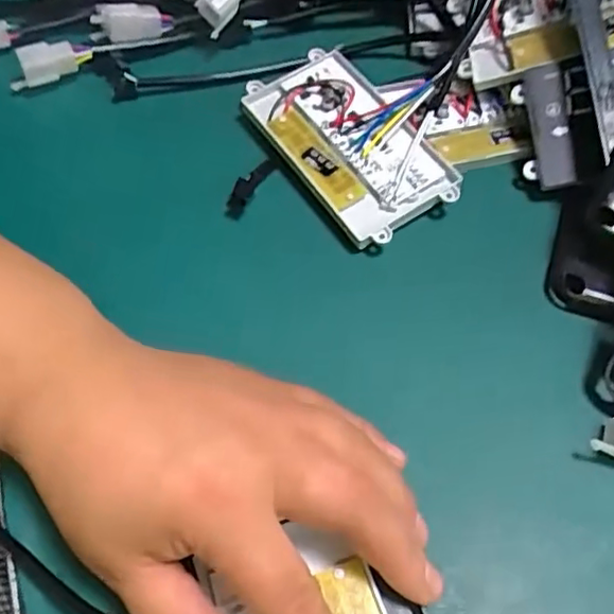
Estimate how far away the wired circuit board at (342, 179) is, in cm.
32.5
